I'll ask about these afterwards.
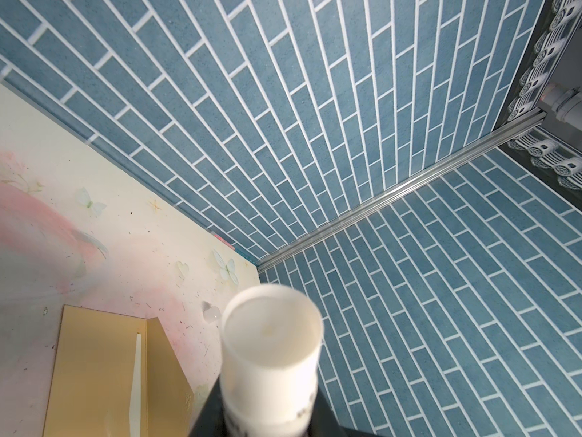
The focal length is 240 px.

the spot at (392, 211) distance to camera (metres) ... 0.84
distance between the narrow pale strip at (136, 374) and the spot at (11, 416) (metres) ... 0.13
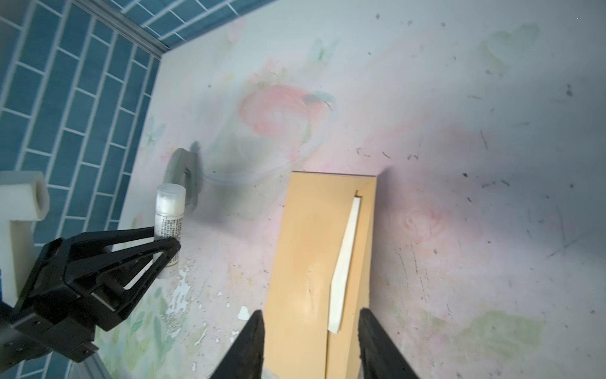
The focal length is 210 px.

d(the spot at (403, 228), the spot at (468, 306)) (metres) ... 0.07
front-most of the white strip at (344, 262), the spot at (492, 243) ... spot at (492, 243)
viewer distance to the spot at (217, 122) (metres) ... 0.39
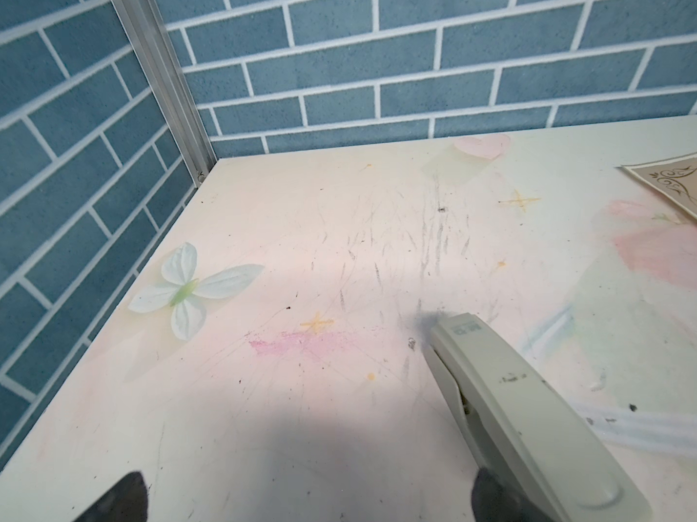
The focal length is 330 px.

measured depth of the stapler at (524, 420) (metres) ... 0.13
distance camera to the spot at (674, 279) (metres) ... 0.23
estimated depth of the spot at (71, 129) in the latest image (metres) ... 0.29
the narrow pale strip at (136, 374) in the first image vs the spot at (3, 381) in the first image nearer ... spot at (3, 381) in the first image
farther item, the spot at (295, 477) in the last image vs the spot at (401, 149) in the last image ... spot at (401, 149) in the last image
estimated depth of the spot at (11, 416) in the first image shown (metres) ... 0.17
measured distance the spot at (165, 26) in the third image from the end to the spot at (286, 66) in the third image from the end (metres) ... 0.20
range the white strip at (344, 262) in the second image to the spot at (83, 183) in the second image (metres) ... 0.67
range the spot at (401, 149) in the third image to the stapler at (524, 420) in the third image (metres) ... 0.31
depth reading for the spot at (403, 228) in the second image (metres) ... 0.20
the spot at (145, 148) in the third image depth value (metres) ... 0.38
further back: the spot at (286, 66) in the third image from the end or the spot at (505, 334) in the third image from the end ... spot at (505, 334) in the third image from the end
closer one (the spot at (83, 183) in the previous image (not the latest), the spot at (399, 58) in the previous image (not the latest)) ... spot at (399, 58) in the previous image (not the latest)
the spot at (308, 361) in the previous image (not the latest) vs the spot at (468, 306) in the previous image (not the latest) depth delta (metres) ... 0.06
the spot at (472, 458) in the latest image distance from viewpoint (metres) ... 0.16
